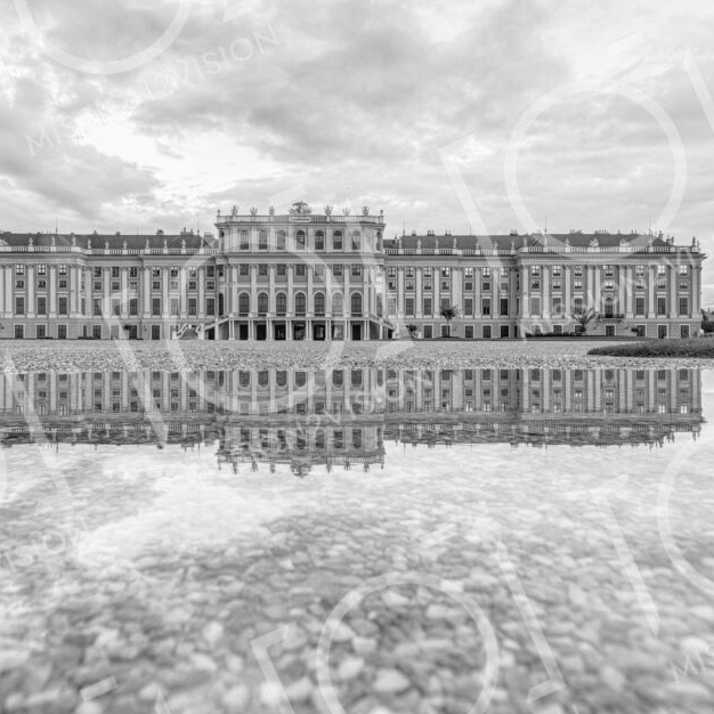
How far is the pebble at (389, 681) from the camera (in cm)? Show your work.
Edges: (373, 683), (410, 683)
Physical size ≈ 14.3 cm
Apparent size = 410 − 373 = 37 px
Focal length ≈ 580 px
Depth = focal length × physical size ÷ apparent size = 580 × 14.3 ÷ 37 = 224.2 cm
